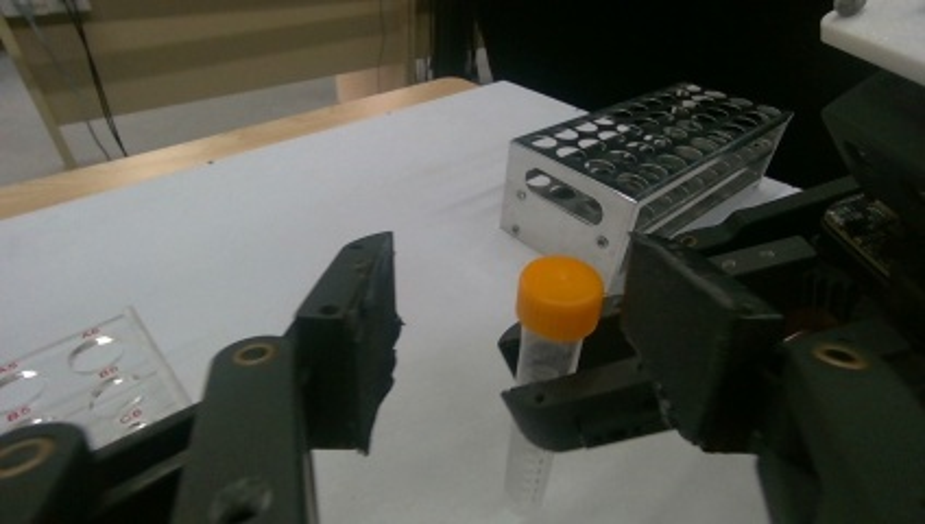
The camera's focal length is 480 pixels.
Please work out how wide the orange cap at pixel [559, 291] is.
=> 0.8 inches.
